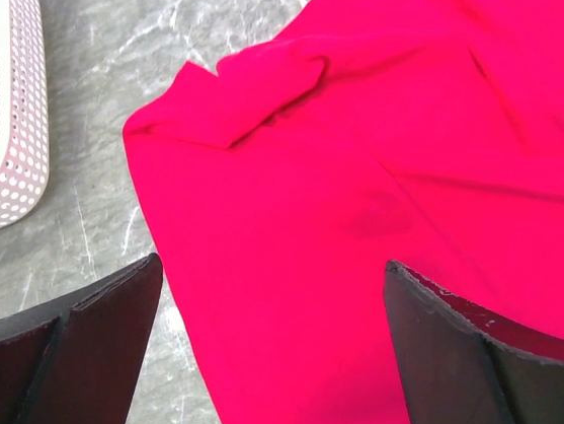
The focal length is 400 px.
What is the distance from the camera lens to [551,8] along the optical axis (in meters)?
0.378

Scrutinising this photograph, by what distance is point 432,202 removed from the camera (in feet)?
1.122

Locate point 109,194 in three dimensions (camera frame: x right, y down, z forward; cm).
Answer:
(-16.9, -1.7, 39.0)

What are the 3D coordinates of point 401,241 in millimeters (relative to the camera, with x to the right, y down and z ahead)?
(102, 25, 335)

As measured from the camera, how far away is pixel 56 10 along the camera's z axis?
46.8 cm

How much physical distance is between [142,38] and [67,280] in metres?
0.269

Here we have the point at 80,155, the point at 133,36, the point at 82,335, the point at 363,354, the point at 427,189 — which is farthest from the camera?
the point at 133,36

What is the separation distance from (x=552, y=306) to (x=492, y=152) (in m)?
0.136

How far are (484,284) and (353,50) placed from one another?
24.0 centimetres

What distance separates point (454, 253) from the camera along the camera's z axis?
327 mm

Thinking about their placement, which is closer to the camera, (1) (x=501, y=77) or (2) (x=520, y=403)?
(2) (x=520, y=403)

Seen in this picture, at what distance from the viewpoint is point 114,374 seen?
110 millimetres

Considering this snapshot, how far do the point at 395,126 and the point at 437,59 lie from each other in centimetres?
8.4

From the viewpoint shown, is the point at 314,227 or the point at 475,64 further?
the point at 475,64

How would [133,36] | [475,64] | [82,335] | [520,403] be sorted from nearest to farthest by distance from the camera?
[520,403]
[82,335]
[475,64]
[133,36]

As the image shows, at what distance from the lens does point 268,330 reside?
1.083 feet

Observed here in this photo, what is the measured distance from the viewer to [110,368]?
10.7 cm

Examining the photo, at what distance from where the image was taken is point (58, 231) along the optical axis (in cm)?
38.5

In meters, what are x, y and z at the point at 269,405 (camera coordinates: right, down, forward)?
(-0.010, 0.155, 0.314)

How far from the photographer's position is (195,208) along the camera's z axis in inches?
14.62

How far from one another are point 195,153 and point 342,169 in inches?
5.61

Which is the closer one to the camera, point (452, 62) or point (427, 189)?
point (427, 189)

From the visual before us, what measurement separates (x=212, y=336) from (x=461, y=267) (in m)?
0.216
